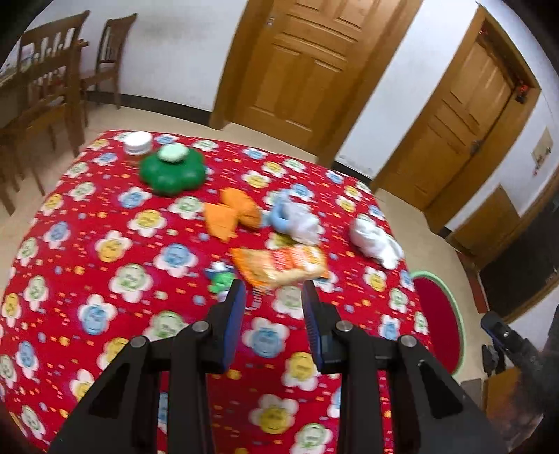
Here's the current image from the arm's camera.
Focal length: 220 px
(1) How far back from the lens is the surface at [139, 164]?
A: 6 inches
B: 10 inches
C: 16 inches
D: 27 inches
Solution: B
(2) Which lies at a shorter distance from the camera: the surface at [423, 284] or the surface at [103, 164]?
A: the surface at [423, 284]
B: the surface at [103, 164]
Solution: B
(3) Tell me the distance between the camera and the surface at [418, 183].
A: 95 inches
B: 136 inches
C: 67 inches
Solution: C
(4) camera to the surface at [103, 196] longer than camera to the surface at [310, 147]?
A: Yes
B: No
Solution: B
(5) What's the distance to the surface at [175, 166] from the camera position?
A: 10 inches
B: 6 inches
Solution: A
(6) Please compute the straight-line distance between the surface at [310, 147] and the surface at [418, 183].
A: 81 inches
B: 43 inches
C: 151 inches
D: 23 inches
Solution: B
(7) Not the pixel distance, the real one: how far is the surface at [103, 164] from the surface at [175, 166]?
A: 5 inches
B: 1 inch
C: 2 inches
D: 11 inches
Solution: A
